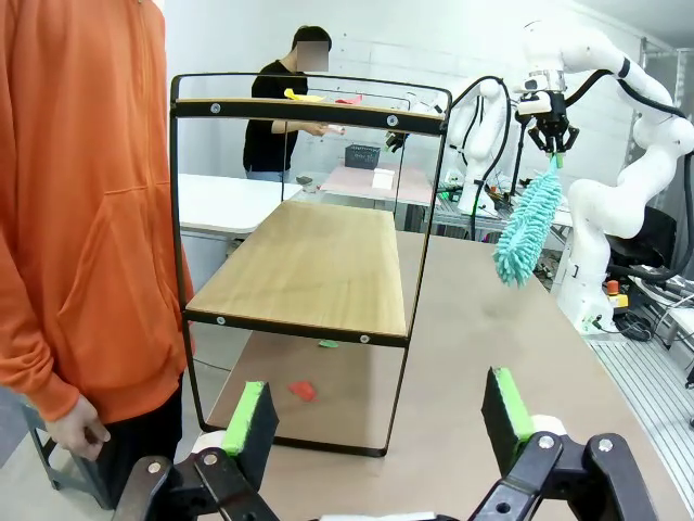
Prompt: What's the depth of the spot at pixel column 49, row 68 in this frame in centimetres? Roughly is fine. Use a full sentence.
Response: The camera is separated from the spot at pixel column 49, row 68 by 28 centimeters.

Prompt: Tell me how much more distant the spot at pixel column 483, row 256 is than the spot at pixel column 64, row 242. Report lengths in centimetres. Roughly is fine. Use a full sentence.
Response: The additional distance from the camera to the spot at pixel column 483, row 256, beyond the spot at pixel column 64, row 242, is 62 centimeters.

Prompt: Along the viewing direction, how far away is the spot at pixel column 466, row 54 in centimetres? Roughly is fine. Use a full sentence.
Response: Relative to the camera, the spot at pixel column 466, row 54 sits at a depth of 302 centimeters.

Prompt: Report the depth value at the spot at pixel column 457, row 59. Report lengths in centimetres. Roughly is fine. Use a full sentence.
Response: The spot at pixel column 457, row 59 is at a depth of 305 centimeters.

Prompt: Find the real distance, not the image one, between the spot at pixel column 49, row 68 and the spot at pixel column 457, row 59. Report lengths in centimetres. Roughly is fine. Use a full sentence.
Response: distance from the spot at pixel column 49, row 68 to the spot at pixel column 457, row 59 is roughly 350 centimeters

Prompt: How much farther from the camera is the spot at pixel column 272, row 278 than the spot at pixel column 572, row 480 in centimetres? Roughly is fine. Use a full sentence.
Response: Behind the spot at pixel column 572, row 480, at a greater camera distance, sits the spot at pixel column 272, row 278, by 31 centimeters.

